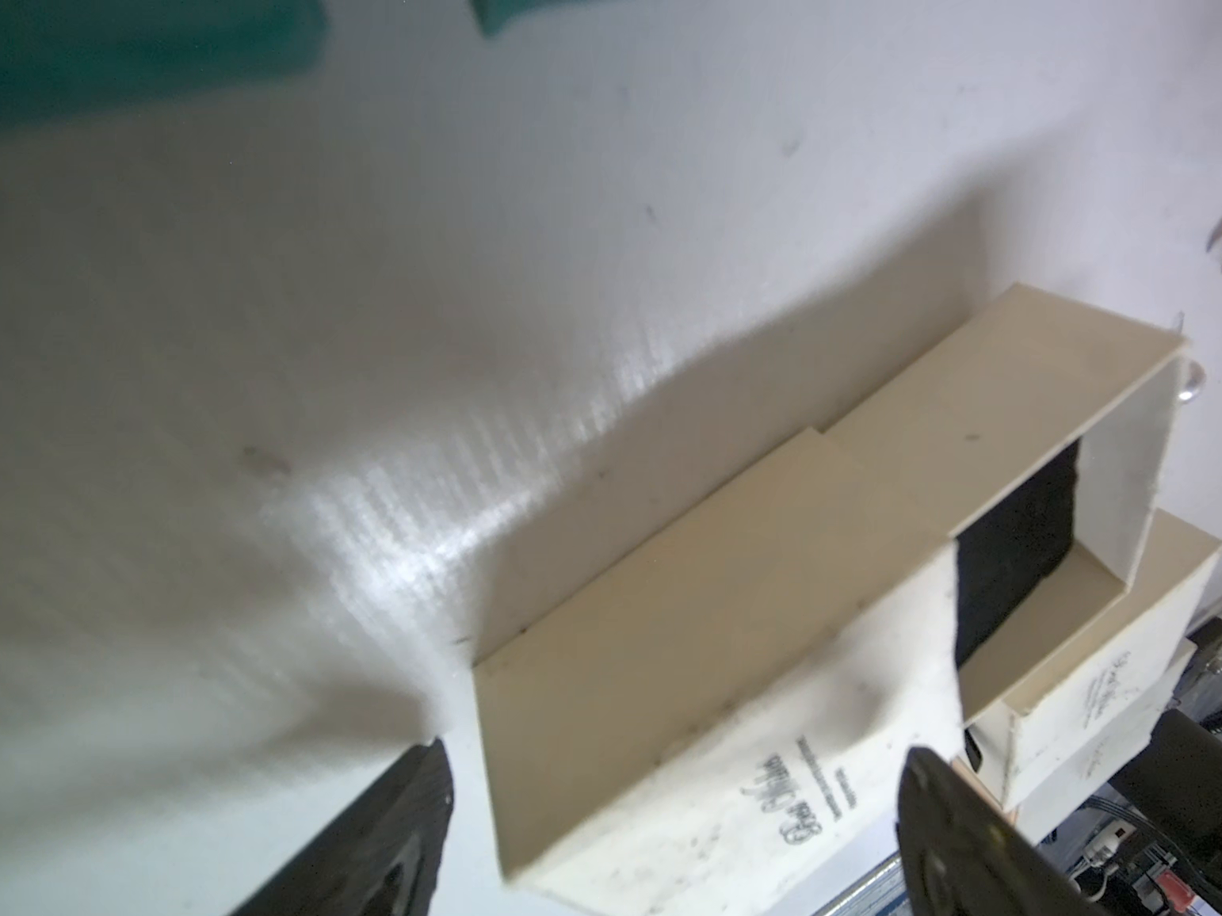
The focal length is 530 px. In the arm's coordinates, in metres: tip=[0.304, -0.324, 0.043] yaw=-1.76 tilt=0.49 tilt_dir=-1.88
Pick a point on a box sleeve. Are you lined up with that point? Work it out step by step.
Box sleeve: at (654, 657)
Spot straight below the gripper: (669, 770)
Gap right in the image ~ -0.001 m
Gap up in the image ~ 0.024 m
Image right, in the arm's axes = (cos(yaw), sin(yaw)) = (cos(-1.76), sin(-1.76)) = (-0.188, -0.982)
Image up, in the arm's axes = (-sin(yaw), cos(yaw)) = (0.982, -0.188)
Move = gap right * image right + gap up * image up = -0.001 * (-0.188, -0.982) + 0.024 * (0.982, -0.188) = (0.024, -0.004) m
Target = tip + move = (0.304, -0.324) + (0.024, -0.004) = (0.328, -0.328) m
Distance to move = sqrt(0.024**2 + (-0.004)**2) = 0.024 m
Lined up (within 0.02 m)? 0.024 >= 0.02, so no
